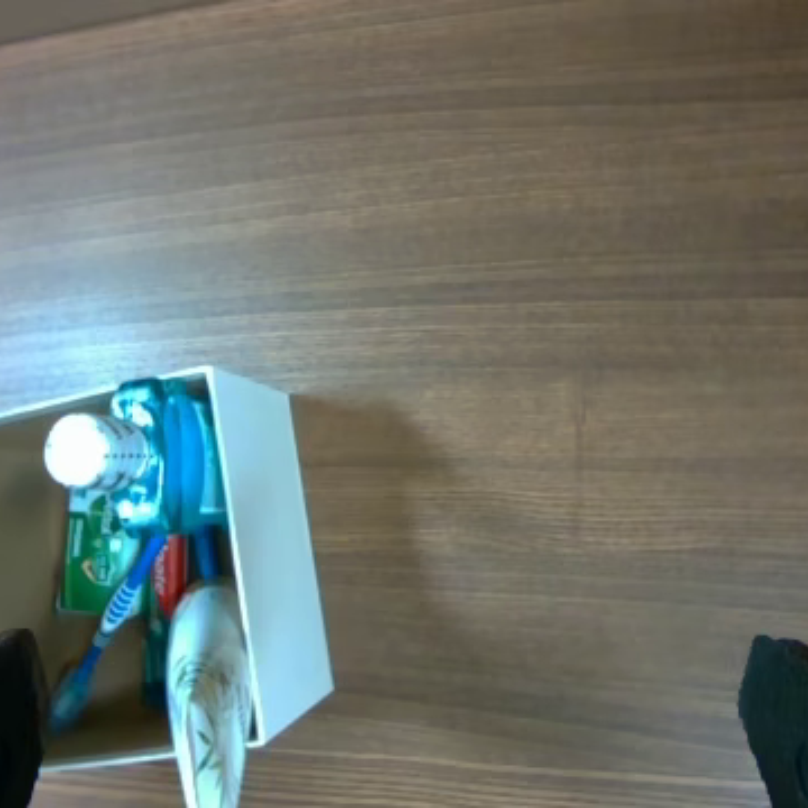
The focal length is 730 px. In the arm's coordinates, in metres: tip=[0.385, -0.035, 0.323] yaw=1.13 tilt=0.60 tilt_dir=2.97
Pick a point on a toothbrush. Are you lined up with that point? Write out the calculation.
Toothbrush: pixel (72, 692)
Spot straight below the gripper: (519, 545)
Offset right in the picture ≈ -0.277 m
Offset up in the picture ≈ -0.094 m
Picture right, in the arm's axes = (cos(yaw), sin(yaw)) = (cos(1.13), sin(1.13)) = (0.427, 0.904)
Picture up, in the arm's axes = (-sin(yaw), cos(yaw)) = (-0.904, 0.427)
Move = offset right × picture right + offset up × picture up = -0.277 × (0.427, 0.904) + (-0.094) × (-0.904, 0.427) = (-0.033, -0.291) m
Goal = tip + move = (0.385, -0.035) + (-0.033, -0.291) = (0.352, -0.326) m
Distance to move = √((-0.033)² + (-0.291)²) = 0.293 m
Lined up (within 0.02 m)? 0.293 ≥ 0.02, so no
